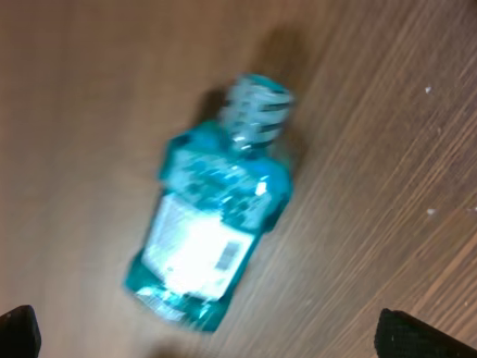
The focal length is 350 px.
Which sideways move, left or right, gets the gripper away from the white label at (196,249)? Right
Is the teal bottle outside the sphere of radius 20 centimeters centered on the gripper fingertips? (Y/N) N
